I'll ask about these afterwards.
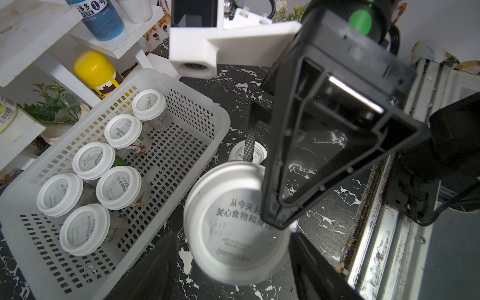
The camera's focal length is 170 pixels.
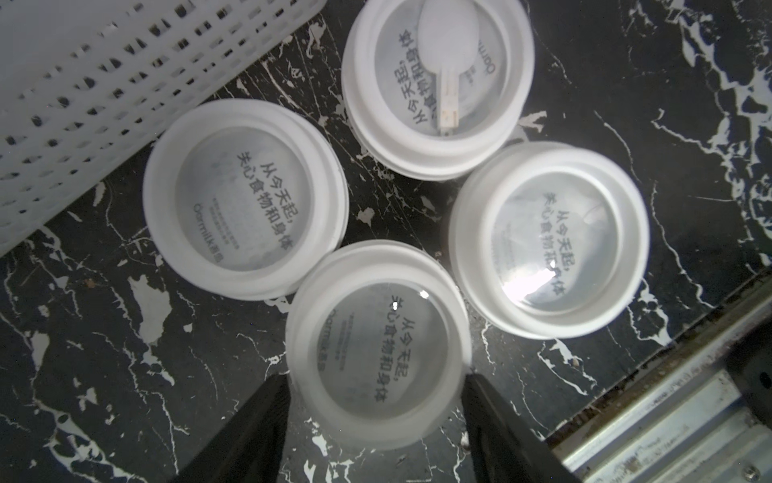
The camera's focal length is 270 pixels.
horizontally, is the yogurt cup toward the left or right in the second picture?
left
